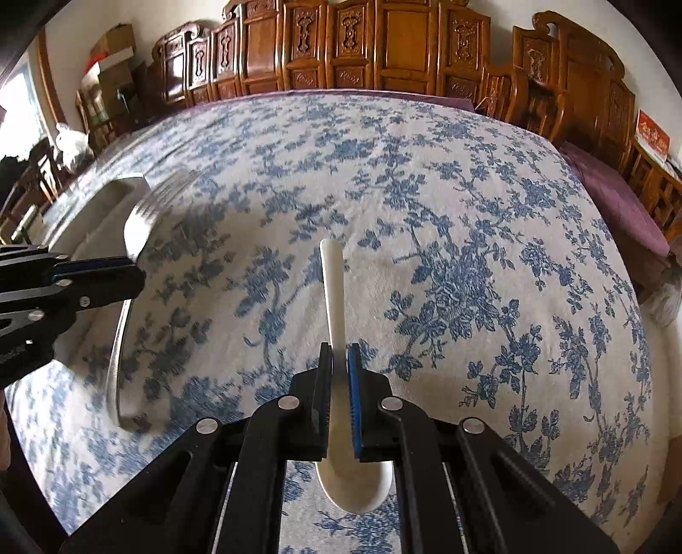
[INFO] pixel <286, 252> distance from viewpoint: 19.0 cm
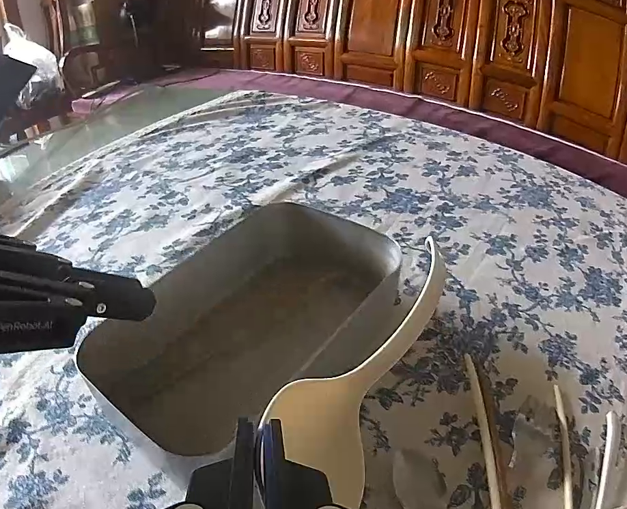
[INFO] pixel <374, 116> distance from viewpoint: 69.6 cm
